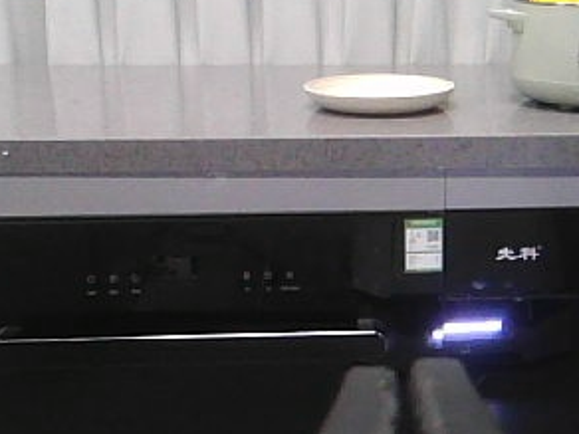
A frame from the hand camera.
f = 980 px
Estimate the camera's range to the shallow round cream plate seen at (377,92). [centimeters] 129.0 centimeters, roughly.
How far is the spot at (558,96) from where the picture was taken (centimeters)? That's 119.3 centimeters.
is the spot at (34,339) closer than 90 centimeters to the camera No
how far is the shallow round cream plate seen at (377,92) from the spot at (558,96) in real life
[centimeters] Best guess: 23.9 centimeters.
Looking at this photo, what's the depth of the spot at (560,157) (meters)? 1.085 meters from the camera.
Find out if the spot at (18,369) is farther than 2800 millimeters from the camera No
